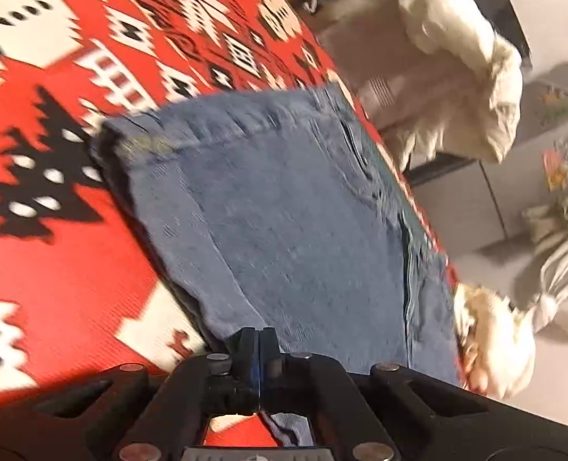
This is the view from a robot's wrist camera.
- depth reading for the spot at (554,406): 46.2 in.
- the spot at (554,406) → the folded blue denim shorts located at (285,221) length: 62.4 in.
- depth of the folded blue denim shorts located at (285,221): 9.2 in.
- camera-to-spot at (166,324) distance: 5.7 in.
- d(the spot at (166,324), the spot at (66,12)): 6.0 in.
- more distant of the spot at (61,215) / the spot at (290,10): The spot at (290,10).
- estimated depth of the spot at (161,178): 6.1 in.
